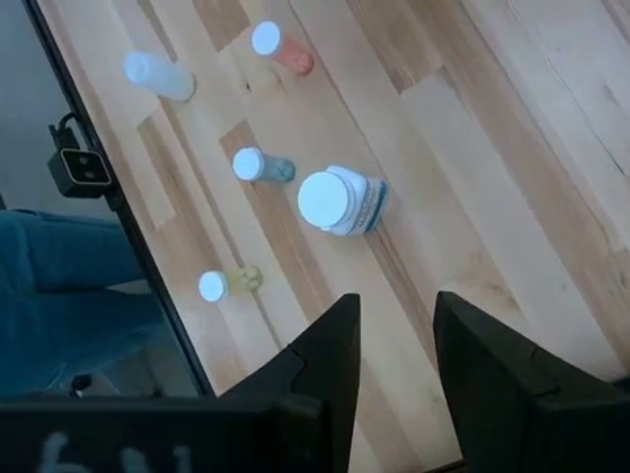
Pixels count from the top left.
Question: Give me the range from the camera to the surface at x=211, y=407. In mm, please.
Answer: 36 millimeters

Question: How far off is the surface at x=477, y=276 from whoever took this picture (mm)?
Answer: 334 millimeters

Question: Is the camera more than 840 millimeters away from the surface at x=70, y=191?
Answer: no

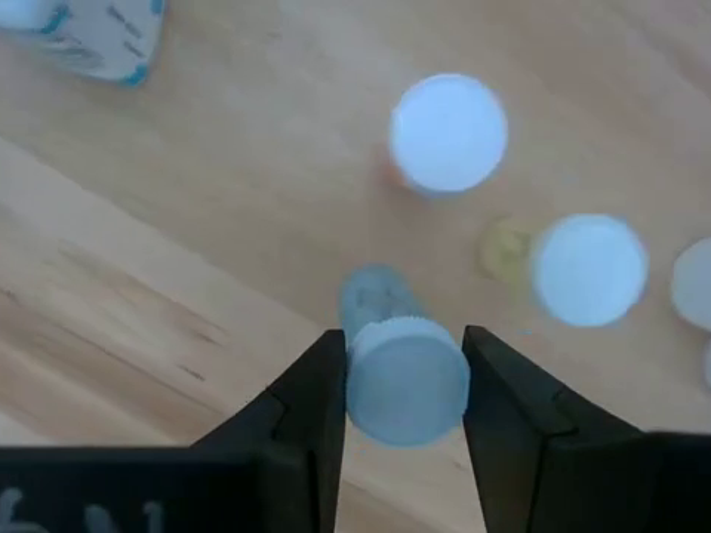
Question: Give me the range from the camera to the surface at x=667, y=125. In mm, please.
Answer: 324 millimeters

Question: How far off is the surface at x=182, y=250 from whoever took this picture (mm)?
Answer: 315 millimeters

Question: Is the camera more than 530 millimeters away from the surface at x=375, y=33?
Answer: no

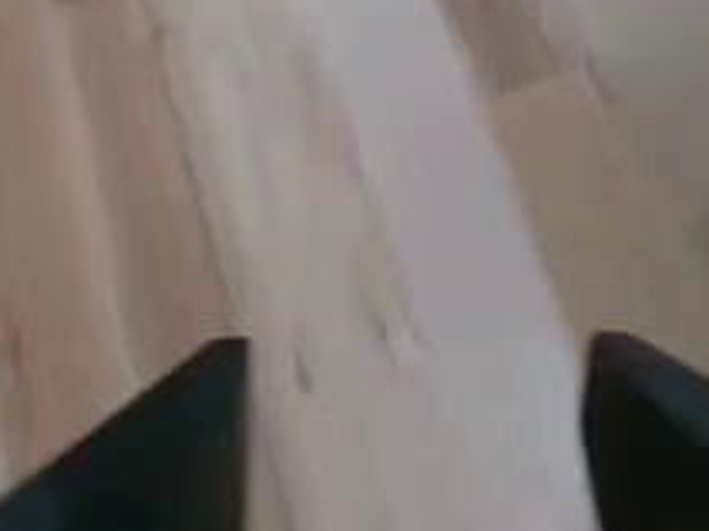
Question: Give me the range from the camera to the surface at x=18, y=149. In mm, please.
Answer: 367 millimeters

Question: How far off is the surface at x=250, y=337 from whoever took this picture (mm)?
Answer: 339 millimeters

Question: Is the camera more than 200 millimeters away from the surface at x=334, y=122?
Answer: yes

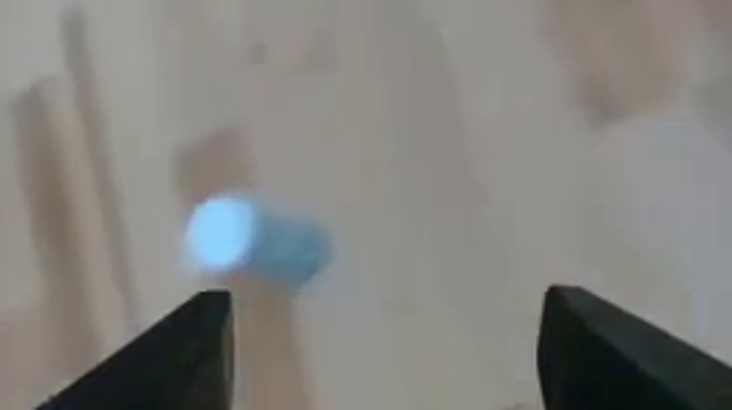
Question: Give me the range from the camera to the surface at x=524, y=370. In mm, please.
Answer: 324 millimeters

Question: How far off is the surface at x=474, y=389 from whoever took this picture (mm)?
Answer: 330 millimeters

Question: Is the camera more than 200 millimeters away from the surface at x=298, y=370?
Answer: yes

